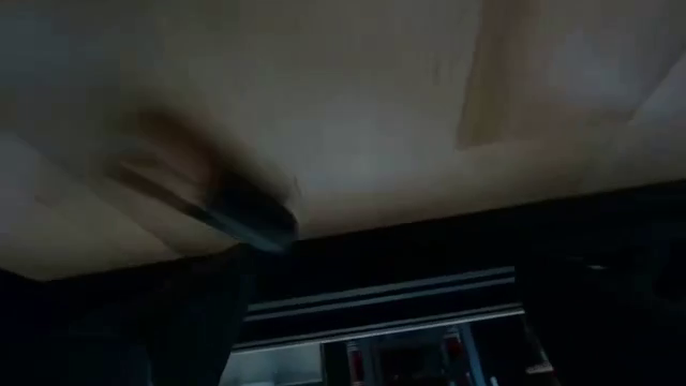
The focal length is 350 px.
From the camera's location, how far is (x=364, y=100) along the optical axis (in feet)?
0.226

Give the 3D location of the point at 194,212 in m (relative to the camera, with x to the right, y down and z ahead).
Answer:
(-0.042, 0.005, 0.098)

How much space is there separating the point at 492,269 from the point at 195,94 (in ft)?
0.318

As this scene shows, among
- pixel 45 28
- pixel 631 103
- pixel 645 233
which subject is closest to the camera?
pixel 45 28

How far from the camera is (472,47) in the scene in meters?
0.060

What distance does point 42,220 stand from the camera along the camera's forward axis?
0.319 ft

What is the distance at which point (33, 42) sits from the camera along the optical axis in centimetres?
5.3

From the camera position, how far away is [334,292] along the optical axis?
0.114m

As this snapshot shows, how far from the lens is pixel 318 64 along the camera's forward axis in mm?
61

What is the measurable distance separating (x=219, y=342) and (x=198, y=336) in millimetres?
10

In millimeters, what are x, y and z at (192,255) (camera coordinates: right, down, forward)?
(-55, 22, 125)

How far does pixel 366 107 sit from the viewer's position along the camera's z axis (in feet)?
0.232

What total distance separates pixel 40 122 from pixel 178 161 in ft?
0.083

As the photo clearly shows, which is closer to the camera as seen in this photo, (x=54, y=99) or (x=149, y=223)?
(x=54, y=99)

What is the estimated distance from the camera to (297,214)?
10.6 centimetres

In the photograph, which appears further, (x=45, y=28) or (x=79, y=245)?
(x=79, y=245)

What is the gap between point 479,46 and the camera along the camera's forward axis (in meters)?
0.060

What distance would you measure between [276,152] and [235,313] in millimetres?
45

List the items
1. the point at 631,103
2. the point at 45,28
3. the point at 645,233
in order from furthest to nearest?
the point at 645,233 > the point at 631,103 > the point at 45,28

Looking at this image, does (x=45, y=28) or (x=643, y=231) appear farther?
(x=643, y=231)

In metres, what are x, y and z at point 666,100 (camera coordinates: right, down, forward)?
(0.070, -0.021, 0.076)

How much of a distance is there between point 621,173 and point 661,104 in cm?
2.9

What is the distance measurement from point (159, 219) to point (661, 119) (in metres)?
0.133
